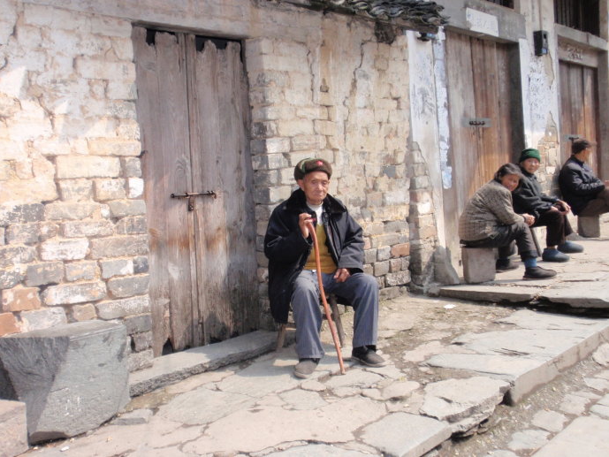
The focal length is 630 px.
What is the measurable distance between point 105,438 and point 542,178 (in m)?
6.73

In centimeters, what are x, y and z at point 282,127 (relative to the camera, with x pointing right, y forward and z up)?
(-17, 492, 79)

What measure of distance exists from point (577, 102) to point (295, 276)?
23.3ft

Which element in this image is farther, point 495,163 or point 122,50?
point 495,163

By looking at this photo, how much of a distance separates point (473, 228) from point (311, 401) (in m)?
3.10

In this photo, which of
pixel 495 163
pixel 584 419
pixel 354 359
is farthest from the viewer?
pixel 495 163

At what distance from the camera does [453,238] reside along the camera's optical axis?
683cm

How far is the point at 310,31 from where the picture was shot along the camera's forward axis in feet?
17.1

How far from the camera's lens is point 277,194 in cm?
488

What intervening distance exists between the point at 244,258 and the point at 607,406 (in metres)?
2.73

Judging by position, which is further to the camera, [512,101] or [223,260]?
[512,101]

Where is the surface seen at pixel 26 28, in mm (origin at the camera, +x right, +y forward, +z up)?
(-1630, 3698, 1173)

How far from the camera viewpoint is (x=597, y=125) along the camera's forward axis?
33.3 ft

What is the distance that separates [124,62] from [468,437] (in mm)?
3086

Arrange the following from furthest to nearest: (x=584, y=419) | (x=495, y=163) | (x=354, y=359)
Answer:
(x=495, y=163) → (x=354, y=359) → (x=584, y=419)

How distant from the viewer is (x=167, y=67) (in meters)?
4.55

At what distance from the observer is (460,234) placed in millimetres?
6169

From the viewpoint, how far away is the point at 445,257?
6333 millimetres

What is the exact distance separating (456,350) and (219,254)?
1.89 m

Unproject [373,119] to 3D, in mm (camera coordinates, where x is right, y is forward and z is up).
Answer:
(635, 5801, 1001)

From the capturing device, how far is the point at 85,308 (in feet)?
12.8

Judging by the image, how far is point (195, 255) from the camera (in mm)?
4734

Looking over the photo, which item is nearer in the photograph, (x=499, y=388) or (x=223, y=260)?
(x=499, y=388)
